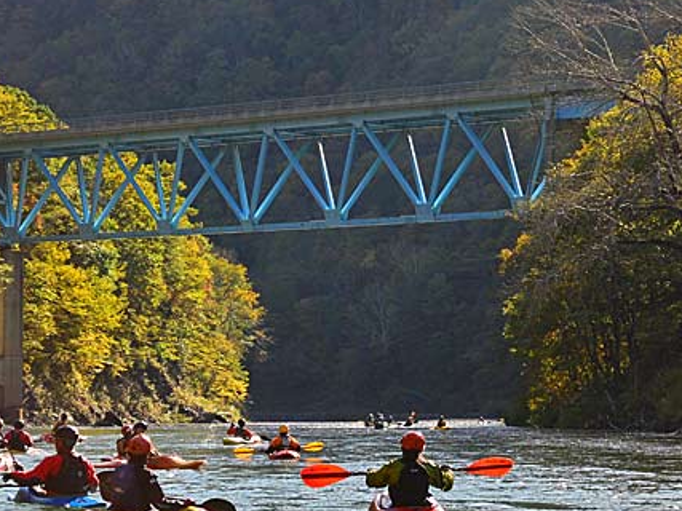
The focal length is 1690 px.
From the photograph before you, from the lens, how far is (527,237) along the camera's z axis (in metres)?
50.3

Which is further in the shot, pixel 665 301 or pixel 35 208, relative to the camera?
pixel 35 208

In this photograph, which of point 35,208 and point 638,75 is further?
point 35,208

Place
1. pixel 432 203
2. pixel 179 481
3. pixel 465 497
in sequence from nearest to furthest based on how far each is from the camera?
pixel 465 497, pixel 179 481, pixel 432 203

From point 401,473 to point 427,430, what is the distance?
41.6 m

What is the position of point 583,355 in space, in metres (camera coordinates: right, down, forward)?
(8.12, 3.34, 56.57)

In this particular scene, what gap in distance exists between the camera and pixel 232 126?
7145 cm

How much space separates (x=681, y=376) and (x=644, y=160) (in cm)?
707

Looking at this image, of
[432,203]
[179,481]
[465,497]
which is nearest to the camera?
[465,497]

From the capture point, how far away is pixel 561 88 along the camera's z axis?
51.2 metres

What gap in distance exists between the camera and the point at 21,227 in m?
74.5

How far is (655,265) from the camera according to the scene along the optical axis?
49.8 metres

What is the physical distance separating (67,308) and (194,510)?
59410 mm

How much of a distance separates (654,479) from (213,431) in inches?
1450

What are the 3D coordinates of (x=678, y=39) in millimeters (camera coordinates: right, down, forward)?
(10403, -6678, 52551)

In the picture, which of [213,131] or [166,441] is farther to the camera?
[213,131]

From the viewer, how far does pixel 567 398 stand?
58.3 metres

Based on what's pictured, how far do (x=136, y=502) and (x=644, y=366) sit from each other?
119ft

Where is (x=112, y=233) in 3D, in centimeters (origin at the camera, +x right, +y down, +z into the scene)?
(-971, -92, 7151)

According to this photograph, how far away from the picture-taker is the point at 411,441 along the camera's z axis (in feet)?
66.9

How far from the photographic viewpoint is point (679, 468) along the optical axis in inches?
1212

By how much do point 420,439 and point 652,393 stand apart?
106 feet

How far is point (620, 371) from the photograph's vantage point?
179 feet
